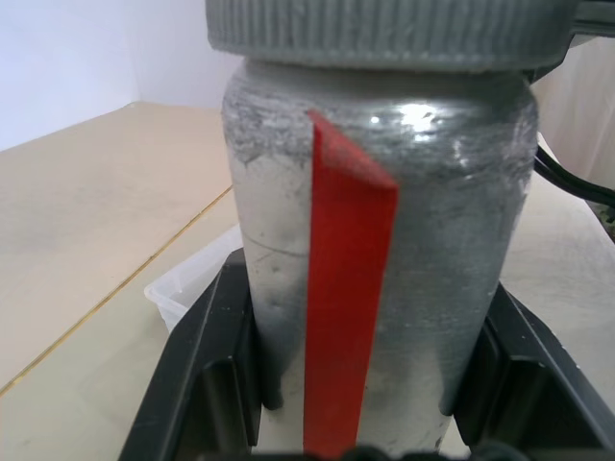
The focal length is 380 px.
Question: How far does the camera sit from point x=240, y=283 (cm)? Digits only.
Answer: 7.2

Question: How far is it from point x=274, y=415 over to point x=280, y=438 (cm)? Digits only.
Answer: 0.7

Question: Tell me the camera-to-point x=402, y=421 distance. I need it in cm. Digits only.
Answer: 6.7

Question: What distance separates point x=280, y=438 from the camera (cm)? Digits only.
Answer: 7.6

